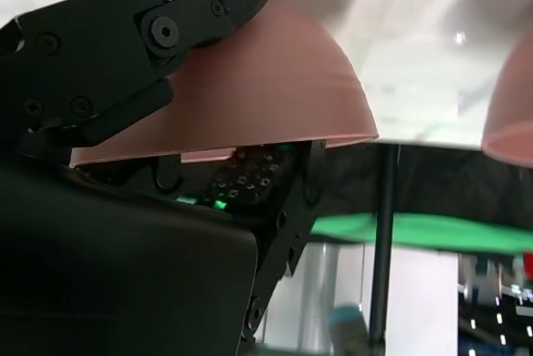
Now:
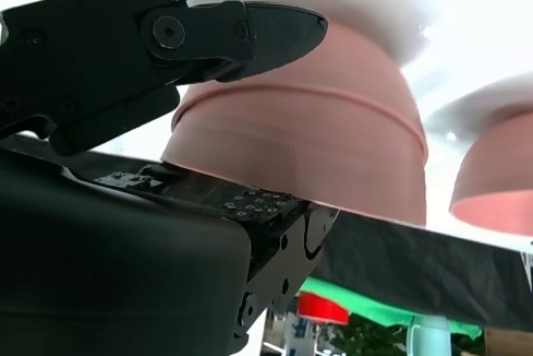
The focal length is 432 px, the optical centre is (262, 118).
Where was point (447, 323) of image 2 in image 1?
out of view
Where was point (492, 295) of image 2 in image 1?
out of view
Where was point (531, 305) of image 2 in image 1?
out of view
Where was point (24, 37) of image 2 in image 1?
on the gripper
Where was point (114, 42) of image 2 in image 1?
on the gripper
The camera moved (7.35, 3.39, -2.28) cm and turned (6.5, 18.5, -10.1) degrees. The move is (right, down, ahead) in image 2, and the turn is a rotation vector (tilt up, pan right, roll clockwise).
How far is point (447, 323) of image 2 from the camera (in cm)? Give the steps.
Match in image 1: out of view, so can't triangulate
Estimated depth ~ 83.0 cm
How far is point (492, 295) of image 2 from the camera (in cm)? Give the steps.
Match in image 1: out of view, so can't triangulate
Estimated depth ~ 83.4 cm
